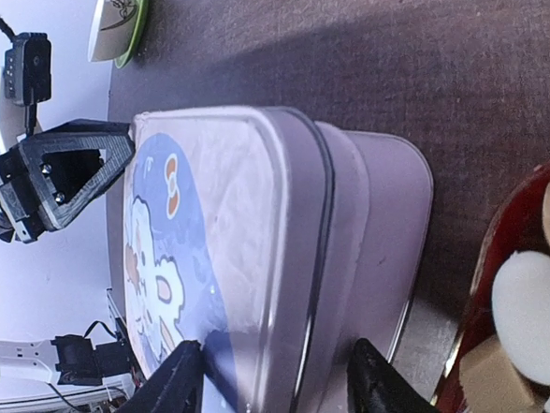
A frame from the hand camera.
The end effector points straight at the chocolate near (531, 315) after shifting 68 millimeters right and 32 millimeters up.
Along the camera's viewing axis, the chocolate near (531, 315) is 59 millimeters out.
